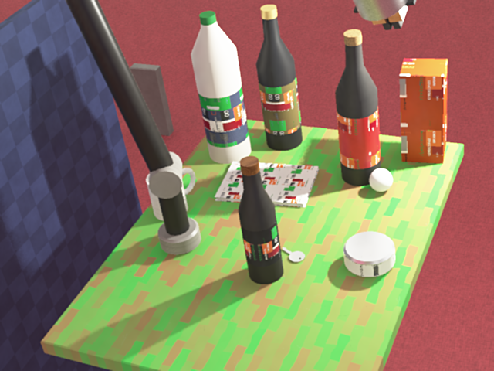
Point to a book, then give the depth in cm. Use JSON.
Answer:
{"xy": [275, 182], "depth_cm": 162.4}

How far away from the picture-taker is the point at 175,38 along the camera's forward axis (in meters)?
4.178

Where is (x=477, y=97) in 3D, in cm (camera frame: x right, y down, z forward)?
(92.5, -35.2, 335.9)

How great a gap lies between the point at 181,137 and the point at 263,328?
7.025 feet

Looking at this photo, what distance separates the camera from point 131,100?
1329 mm

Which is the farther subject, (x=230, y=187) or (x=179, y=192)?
(x=230, y=187)

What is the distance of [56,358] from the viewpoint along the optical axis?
1.918 m

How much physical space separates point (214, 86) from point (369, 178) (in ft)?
1.127

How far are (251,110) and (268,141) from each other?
1.793 metres

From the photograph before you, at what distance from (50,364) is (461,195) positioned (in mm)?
1566

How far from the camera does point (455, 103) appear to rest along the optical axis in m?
3.343

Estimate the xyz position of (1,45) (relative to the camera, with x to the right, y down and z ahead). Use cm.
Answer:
(-47.2, -26.9, 160.7)

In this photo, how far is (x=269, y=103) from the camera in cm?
166.6

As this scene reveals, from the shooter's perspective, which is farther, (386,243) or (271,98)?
(271,98)

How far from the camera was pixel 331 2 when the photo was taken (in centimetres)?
428.0

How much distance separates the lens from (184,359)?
4.243 feet

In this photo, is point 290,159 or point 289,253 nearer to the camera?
point 289,253

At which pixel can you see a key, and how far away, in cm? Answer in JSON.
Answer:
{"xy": [295, 256], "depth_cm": 145.0}

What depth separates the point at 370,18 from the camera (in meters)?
1.258
